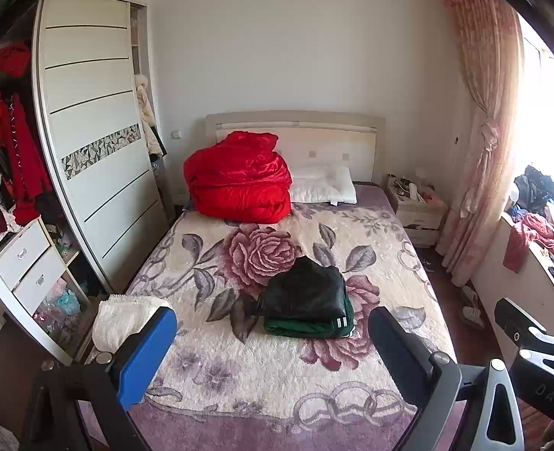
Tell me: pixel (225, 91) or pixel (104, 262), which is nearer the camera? pixel (104, 262)
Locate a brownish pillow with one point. Brownish pillow not found.
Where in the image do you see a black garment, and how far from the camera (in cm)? (305, 291), 74 centimetres
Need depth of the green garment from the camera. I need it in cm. 69
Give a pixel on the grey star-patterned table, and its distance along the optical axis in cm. Not in view.
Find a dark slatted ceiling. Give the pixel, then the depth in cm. No dark slatted ceiling visible.
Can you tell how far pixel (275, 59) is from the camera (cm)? 139
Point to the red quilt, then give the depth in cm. (237, 188), 121 centimetres
